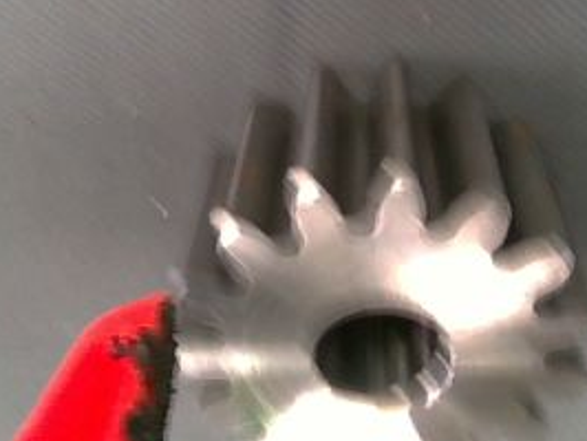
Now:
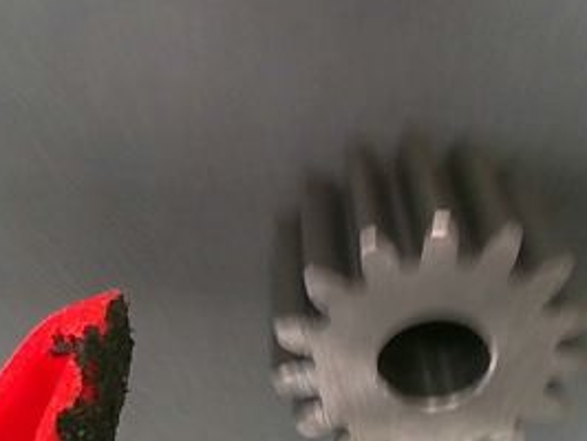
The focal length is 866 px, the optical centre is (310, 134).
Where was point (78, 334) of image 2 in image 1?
on the gripper
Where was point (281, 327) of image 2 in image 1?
moved
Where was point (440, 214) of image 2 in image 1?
moved
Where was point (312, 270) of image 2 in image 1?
moved
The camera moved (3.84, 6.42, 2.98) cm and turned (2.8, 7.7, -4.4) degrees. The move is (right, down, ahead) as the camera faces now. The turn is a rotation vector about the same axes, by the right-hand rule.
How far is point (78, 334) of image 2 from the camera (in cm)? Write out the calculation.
Same point in image 1: it moves with the camera, so can't triangulate
Estimated depth ≈ 8.6 cm
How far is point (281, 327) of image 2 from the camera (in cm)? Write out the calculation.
Same point in image 1: it moved, so can't triangulate
Estimated depth ≈ 11.4 cm
